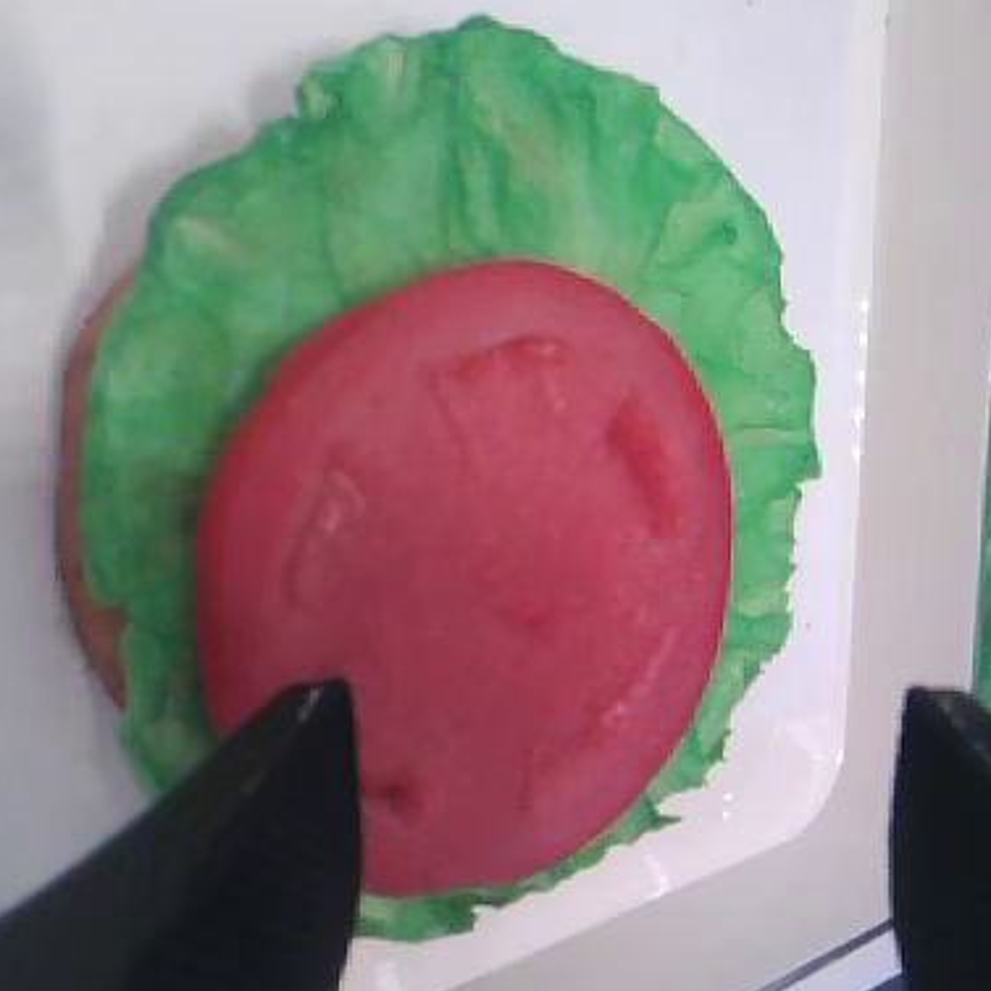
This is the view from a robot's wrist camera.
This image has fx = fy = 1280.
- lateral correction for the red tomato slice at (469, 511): left
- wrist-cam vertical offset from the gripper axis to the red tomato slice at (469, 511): up: 0.4 centimetres
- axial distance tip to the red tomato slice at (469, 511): 4.2 centimetres
